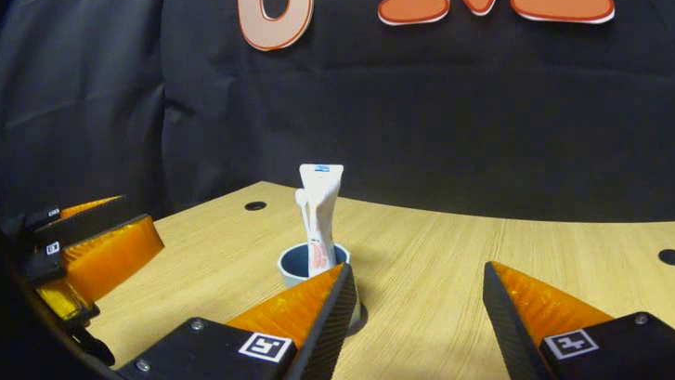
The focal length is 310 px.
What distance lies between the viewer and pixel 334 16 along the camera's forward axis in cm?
42.9

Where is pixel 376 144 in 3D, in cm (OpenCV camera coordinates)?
(7.1, -9.4, 53.4)

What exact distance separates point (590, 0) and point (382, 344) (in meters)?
0.546

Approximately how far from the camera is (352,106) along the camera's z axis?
51.6cm

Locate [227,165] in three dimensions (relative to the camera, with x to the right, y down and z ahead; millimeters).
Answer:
(-363, -75, 930)

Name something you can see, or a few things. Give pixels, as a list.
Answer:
- cup (292,268)
- toothpaste tube (319,214)

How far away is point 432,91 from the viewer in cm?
41.3

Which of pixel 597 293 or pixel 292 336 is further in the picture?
pixel 597 293

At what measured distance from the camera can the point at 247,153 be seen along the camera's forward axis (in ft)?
2.641

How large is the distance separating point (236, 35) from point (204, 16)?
18.5cm

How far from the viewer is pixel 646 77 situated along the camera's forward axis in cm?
20.0

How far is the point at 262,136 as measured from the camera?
0.722 m

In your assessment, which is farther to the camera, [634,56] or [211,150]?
[211,150]

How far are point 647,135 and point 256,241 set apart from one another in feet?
2.277

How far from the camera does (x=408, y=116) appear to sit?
1.518 feet

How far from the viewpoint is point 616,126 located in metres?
0.269

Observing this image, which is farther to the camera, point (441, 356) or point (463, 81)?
point (463, 81)

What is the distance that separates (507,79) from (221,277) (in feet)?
1.881
